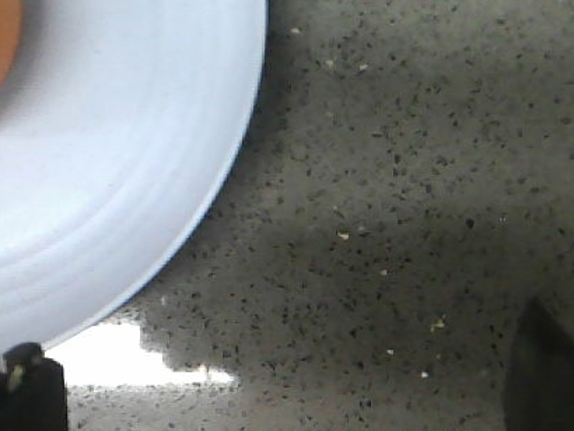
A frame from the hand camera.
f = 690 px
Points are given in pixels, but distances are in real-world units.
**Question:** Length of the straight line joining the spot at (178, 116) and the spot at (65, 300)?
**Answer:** 7.1 cm

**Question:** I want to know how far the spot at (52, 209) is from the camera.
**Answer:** 23.6 cm

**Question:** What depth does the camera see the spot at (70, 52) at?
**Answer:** 23.9 cm

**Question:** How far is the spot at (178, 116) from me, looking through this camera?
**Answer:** 23.1 cm

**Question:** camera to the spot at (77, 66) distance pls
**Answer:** 23.8 cm

